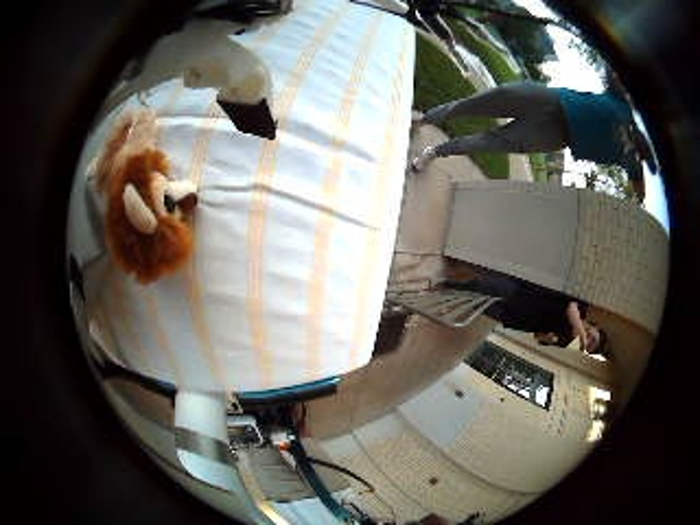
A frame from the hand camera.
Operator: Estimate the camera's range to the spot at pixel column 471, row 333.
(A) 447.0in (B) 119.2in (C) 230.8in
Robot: (B) 119.2in
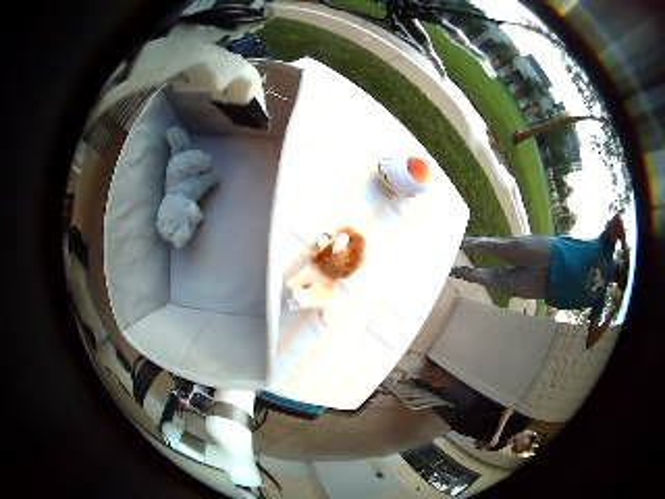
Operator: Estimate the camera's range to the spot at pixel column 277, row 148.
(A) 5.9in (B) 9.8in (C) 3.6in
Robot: (B) 9.8in
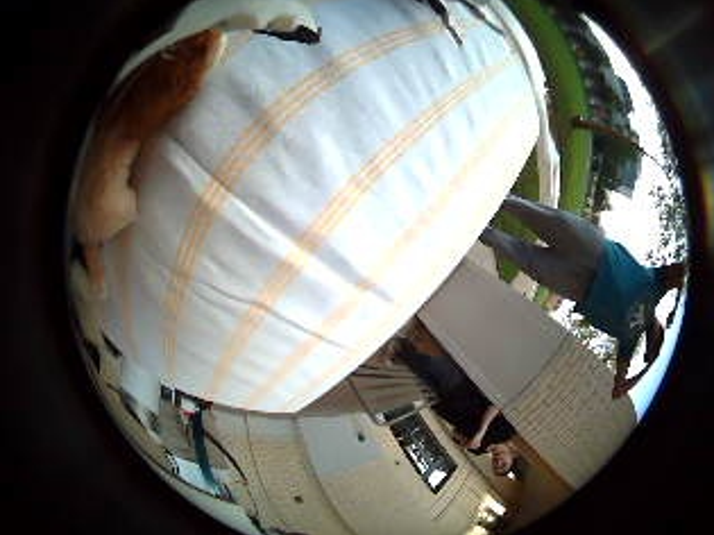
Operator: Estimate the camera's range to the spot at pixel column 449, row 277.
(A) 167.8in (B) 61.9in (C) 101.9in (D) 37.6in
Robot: (B) 61.9in
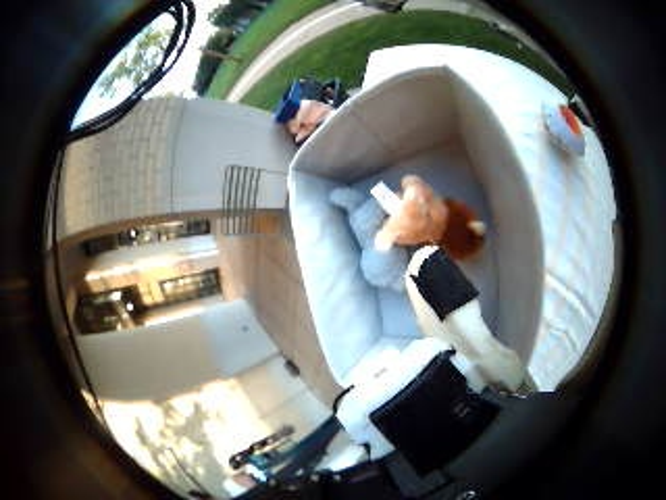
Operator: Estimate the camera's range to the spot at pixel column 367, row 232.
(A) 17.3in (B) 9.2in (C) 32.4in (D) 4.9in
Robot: (B) 9.2in
